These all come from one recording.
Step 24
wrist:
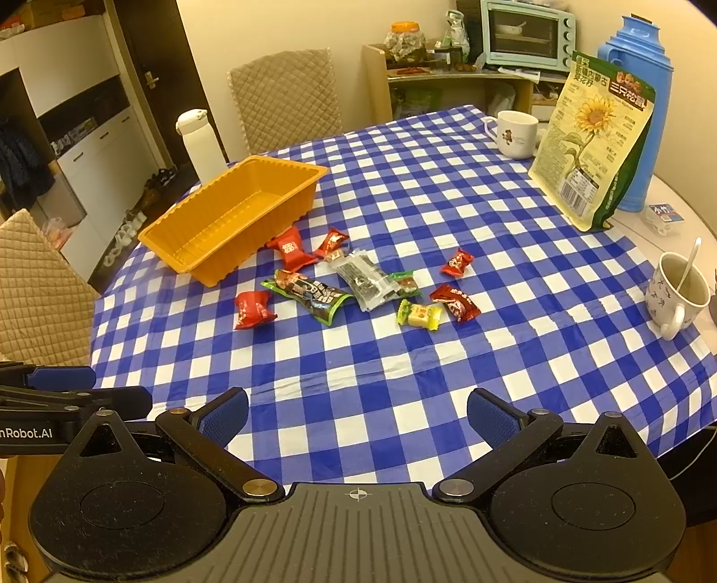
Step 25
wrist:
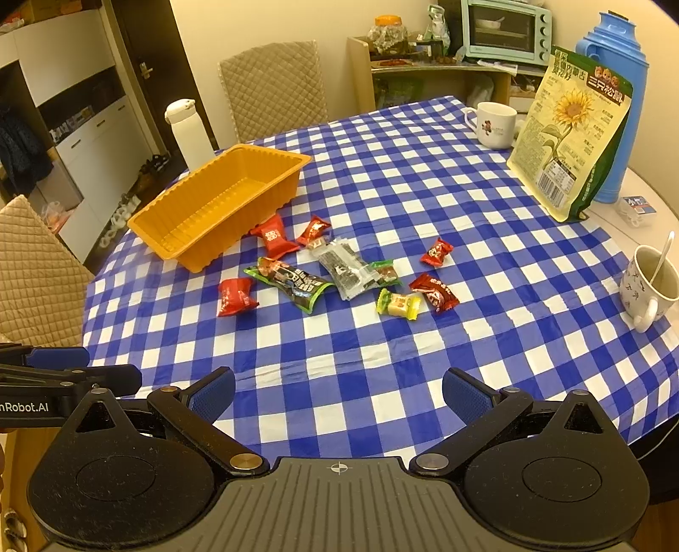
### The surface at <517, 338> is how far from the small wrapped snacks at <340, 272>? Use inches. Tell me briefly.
Just about 8.3 in.

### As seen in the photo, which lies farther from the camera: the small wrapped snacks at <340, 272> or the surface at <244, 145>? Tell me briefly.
The surface at <244, 145>, I'd say.

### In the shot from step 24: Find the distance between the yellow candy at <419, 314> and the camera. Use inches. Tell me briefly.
Roughly 13.7 in from the viewpoint.

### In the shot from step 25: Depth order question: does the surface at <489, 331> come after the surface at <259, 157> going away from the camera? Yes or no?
no

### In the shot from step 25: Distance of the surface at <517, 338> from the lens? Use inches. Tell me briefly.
I'd say 11.5 in.

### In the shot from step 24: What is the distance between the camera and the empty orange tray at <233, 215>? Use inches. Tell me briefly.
22.1 in from the camera.

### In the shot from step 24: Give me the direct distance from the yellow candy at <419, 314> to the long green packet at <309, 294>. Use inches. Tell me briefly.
approx 4.9 in

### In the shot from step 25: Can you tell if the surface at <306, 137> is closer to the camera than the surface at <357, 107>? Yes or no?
yes

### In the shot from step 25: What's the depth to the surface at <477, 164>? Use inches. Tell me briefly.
I'd estimate 20.0 in.

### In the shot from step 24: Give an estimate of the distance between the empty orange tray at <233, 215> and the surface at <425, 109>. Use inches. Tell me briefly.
They're about 48.0 in apart.

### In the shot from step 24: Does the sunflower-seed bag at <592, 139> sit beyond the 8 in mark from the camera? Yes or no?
yes

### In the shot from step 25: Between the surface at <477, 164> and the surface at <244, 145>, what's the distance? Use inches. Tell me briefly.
The distance is about 17.4 in.

